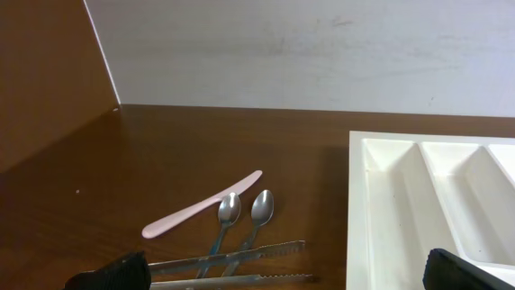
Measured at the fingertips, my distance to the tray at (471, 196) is 37 centimetres.
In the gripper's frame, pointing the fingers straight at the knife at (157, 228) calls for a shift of 16 centimetres left and 15 centimetres down.
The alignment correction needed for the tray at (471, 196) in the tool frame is 24 centimetres right and 13 centimetres down.
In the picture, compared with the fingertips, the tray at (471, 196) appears higher.
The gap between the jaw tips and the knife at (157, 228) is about 30 centimetres.
